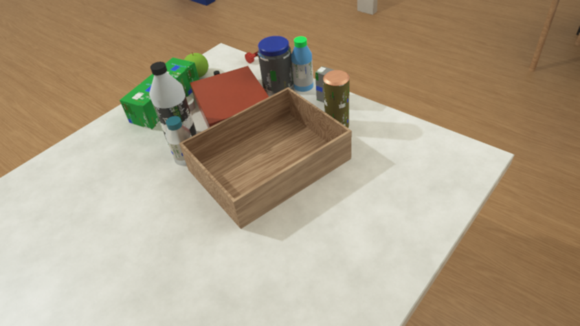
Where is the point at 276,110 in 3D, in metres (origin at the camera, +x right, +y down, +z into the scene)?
(-0.031, -0.118, 0.991)

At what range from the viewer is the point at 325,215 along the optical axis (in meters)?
0.81

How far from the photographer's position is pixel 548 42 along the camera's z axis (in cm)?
237.5

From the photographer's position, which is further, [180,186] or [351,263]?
[180,186]

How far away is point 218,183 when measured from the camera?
0.79 meters

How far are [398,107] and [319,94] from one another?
1137mm

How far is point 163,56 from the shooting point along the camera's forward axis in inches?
103.12

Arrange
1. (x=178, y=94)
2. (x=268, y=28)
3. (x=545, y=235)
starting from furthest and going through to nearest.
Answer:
(x=268, y=28) > (x=545, y=235) > (x=178, y=94)

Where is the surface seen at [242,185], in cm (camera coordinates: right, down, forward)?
(-9.5, 4.5, 88.1)

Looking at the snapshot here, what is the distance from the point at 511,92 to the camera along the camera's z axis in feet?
6.88

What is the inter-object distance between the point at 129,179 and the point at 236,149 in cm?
23.1

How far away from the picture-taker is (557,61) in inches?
88.41

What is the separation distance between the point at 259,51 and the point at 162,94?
275 mm

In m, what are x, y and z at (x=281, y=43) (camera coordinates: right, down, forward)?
(-0.019, -0.281, 1.038)

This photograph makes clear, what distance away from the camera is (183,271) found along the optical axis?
0.75 m

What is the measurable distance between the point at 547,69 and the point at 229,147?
6.327ft

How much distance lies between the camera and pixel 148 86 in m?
1.05

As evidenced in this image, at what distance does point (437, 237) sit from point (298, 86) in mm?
513

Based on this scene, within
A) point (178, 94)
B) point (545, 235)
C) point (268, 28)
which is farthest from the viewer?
point (268, 28)

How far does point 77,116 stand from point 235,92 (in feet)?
5.09

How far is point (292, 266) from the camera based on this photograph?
74.2cm

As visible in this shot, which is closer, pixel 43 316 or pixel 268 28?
pixel 43 316

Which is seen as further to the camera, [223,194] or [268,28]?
[268,28]
